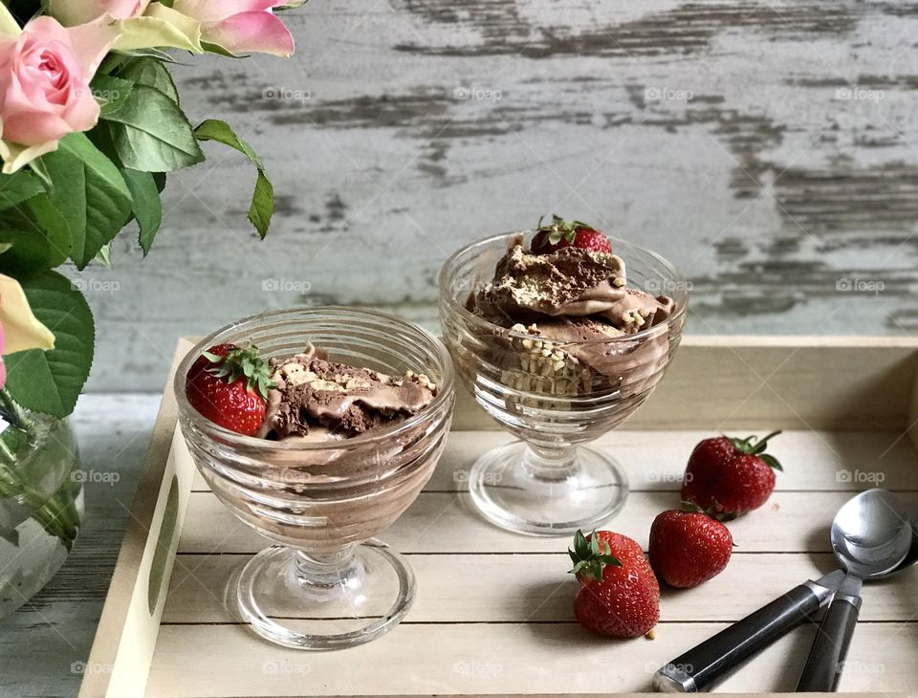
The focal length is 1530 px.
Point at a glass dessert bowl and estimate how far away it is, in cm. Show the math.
Location: (326, 468)
Endpoints: (312, 646), (338, 308)
Apparent size = √((338 - 312)² + (646 - 308)²) = 339 px
Physical size ≈ 11.5 cm
Depth = focal length · physical size / apparent size = 1530 · 11.5 / 339 = 51.9 cm
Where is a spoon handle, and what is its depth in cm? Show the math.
Location: (739, 641)
Endpoints: (657, 690), (831, 589)
Apparent size = √((831 - 657)² + (690 - 589)²) = 201 px
Physical size ≈ 6.8 cm
Depth = focal length · physical size / apparent size = 1530 · 6.8 / 201 = 51.8 cm
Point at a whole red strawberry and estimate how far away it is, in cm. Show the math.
Location: (614, 585)
Endpoints: (592, 533), (635, 637)
Apparent size = √((635 - 592)² + (637 - 533)²) = 113 px
Physical size ≈ 3.8 cm
Depth = focal length · physical size / apparent size = 1530 · 3.8 / 113 = 51.5 cm
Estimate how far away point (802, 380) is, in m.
0.634
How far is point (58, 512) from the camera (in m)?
0.567
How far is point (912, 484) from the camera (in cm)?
60.3
